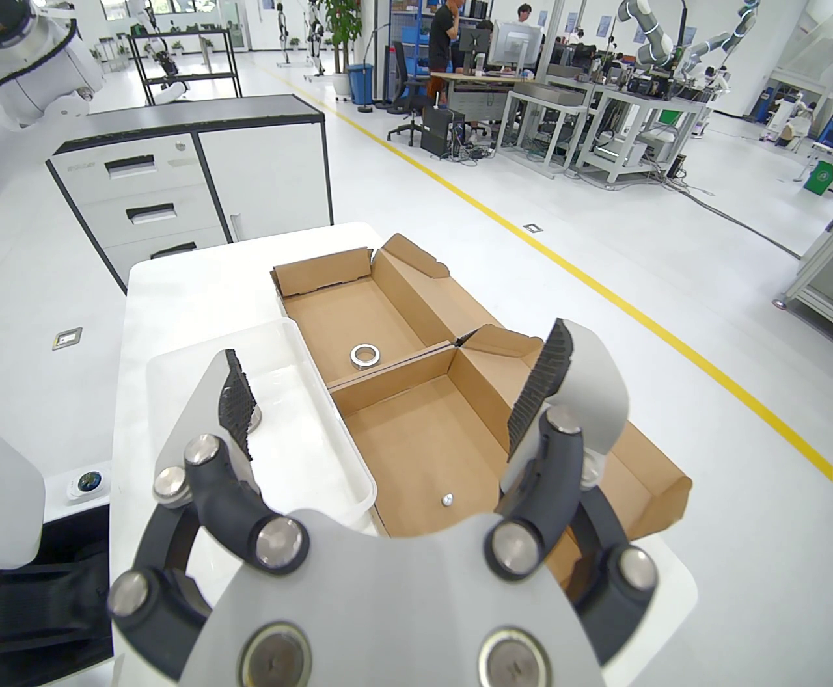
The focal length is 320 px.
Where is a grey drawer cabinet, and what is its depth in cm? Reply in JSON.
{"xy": [196, 170], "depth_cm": 92.4}
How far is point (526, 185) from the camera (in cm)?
300.9
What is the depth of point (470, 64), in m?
3.421
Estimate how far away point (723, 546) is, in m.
0.957
